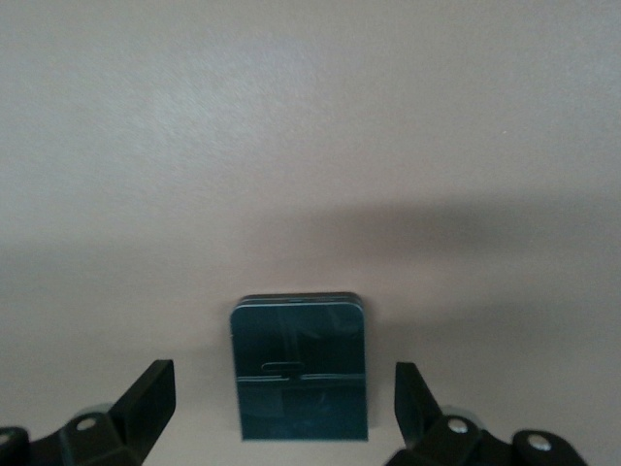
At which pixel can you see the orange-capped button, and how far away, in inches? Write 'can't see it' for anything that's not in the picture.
can't see it
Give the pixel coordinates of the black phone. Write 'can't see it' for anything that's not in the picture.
(298, 369)
